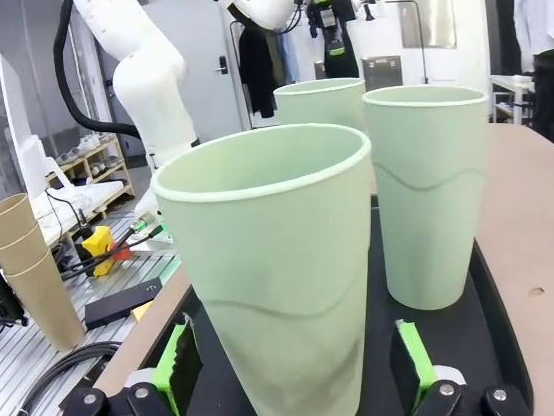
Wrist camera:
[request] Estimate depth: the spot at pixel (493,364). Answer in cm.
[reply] 19 cm from the camera.
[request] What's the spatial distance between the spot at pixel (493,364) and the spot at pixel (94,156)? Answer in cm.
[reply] approx 337 cm
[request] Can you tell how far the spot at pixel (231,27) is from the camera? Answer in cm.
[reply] I'd say 368 cm.
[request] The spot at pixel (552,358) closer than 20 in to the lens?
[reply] Yes.
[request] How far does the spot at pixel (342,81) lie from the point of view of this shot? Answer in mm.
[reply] About 353 mm from the camera.
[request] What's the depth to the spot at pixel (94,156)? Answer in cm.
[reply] Estimated at 299 cm.
